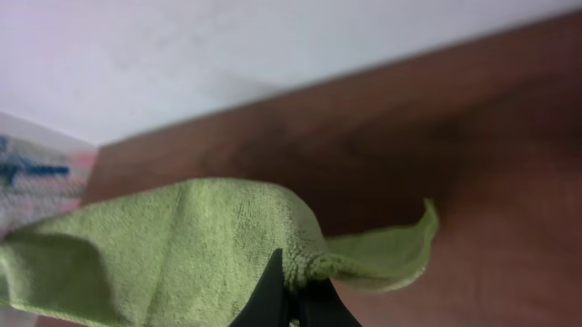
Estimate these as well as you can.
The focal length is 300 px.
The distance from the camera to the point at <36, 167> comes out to 92.3 centimeters.
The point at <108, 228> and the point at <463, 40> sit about 38.2 centimeters from each other.
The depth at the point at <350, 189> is 34.1 centimeters.
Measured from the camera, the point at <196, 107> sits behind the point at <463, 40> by 28.6 centimeters.
